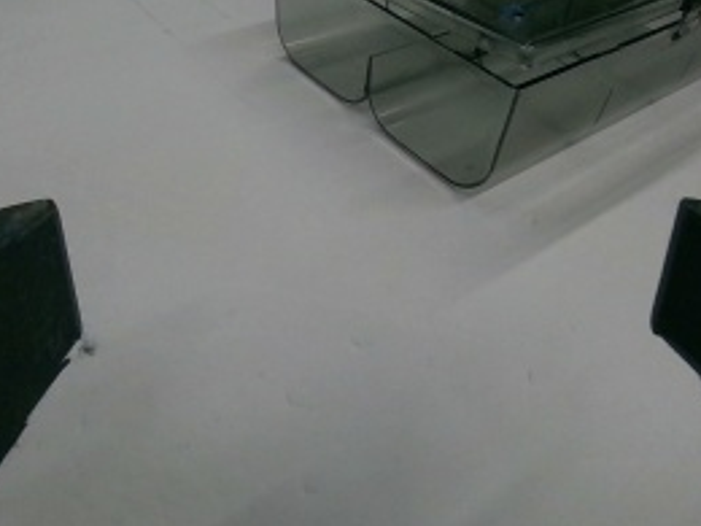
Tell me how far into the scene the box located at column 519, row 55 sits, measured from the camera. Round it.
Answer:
16 cm.
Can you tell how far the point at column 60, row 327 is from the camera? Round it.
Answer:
8 cm.
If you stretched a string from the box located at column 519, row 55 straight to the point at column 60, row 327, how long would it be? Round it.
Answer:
14 cm.
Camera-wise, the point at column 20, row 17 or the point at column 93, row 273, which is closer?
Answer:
The point at column 93, row 273.
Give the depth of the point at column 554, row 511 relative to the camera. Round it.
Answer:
13 cm.
